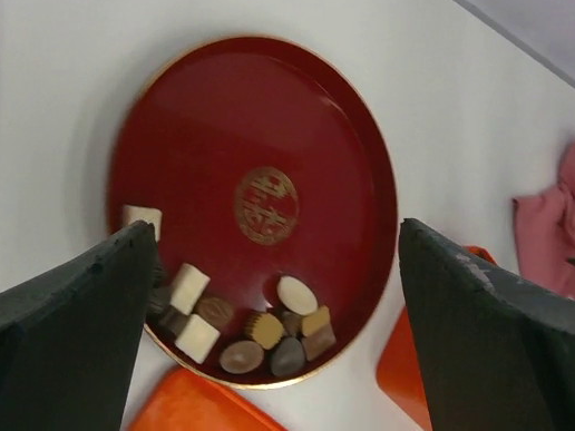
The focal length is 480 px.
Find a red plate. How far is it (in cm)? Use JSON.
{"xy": [249, 152], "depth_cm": 43.0}
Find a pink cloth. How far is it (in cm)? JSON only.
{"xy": [567, 225], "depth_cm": 73.6}
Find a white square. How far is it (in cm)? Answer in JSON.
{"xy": [196, 339], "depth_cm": 36.4}
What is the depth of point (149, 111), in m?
0.38
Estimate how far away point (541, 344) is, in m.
0.07
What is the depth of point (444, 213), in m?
0.59
